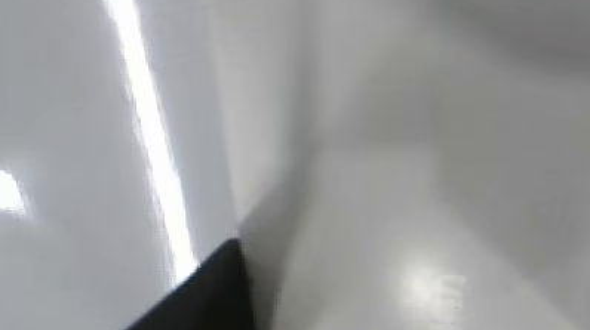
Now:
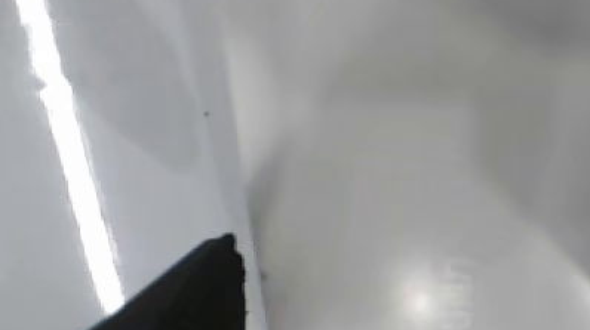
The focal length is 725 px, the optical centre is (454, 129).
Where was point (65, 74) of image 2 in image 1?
out of view
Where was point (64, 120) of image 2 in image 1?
out of view
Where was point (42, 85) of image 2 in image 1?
out of view
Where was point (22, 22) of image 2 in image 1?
out of view
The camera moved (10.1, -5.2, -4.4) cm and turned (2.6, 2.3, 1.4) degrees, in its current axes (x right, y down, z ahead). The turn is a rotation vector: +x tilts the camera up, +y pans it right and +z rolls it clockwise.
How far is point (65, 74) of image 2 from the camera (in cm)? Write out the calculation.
Match in image 1: out of view, so can't triangulate
Depth by eye ≈ 12.6 cm
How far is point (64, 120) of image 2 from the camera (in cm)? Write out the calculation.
Match in image 1: out of view, so can't triangulate
Depth by eye ≈ 13.1 cm
